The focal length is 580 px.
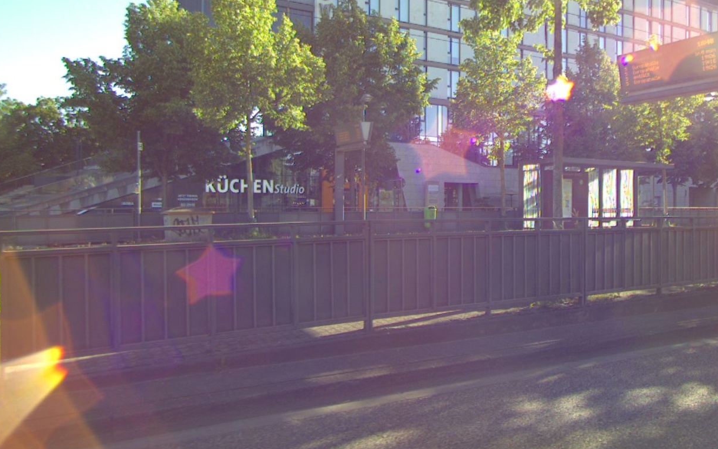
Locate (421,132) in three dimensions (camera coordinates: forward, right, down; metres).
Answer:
(50.61, 5.48, -7.75)

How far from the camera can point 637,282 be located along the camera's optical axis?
7.17 m

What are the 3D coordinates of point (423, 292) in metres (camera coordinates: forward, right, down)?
(5.62, 0.63, 0.63)

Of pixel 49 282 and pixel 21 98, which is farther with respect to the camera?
pixel 21 98

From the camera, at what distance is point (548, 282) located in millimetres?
6347

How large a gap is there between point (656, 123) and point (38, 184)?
36.0 metres

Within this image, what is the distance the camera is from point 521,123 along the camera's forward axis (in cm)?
2168

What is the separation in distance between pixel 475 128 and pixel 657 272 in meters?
15.1

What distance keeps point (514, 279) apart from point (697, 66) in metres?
4.96

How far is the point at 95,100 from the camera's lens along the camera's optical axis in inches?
945

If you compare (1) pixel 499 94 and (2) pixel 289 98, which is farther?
(1) pixel 499 94

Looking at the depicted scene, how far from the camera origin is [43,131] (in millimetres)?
59426

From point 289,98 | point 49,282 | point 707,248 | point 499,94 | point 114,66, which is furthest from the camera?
point 114,66

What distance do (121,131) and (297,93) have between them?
50.6 feet

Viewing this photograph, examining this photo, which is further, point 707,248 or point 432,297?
point 707,248

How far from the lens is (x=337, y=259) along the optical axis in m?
5.05

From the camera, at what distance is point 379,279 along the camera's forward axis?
527 cm

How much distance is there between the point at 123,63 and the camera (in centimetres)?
2638

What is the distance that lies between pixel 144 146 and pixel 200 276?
23.6m

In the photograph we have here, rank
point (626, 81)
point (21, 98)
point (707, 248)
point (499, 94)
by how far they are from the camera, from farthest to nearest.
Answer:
1. point (21, 98)
2. point (499, 94)
3. point (626, 81)
4. point (707, 248)

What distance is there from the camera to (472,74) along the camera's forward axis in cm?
2330

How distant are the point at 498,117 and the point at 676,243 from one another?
48.0 ft

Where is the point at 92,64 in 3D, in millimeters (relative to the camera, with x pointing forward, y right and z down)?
(24972, -11601, -6724)
